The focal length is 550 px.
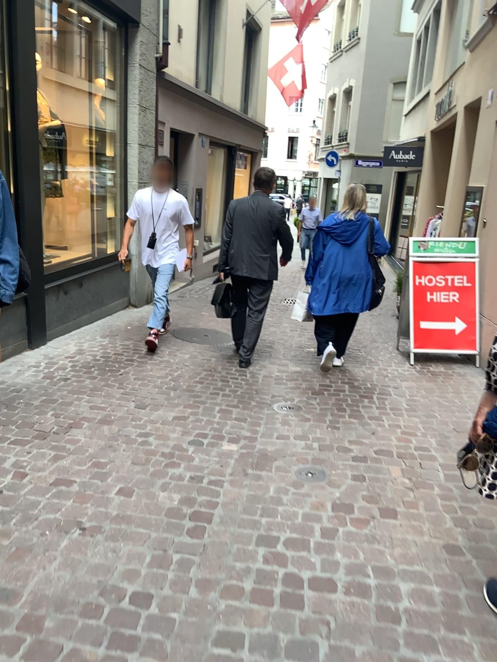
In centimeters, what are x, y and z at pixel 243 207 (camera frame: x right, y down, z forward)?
(-3, -96, 454)

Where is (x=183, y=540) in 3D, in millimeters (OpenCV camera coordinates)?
(-258, 879, 2238)

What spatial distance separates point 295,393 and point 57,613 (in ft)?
8.46

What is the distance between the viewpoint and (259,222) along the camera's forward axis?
4.52 m

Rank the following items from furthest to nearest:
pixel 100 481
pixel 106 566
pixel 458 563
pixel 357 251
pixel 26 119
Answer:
pixel 357 251 > pixel 26 119 > pixel 100 481 > pixel 458 563 > pixel 106 566

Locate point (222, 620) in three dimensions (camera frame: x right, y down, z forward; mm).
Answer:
(-82, 977, 1816)

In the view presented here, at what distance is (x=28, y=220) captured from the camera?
3184mm

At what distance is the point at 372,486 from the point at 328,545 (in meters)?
0.59

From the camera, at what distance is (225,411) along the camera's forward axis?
3.69m

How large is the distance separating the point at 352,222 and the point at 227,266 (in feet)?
3.57

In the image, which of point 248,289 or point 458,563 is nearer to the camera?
point 458,563

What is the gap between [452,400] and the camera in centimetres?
406

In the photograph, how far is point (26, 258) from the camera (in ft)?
10.2

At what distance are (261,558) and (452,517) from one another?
3.19 feet

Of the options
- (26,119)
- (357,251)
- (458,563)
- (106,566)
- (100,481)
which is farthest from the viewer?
(357,251)

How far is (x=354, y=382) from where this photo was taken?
14.6ft

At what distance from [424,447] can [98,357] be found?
2.65m

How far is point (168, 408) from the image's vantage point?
3639mm

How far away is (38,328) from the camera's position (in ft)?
14.7

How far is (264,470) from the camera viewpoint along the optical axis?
289cm

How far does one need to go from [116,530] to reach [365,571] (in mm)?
1003

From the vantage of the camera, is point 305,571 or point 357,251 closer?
point 305,571

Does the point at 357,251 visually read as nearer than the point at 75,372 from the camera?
No
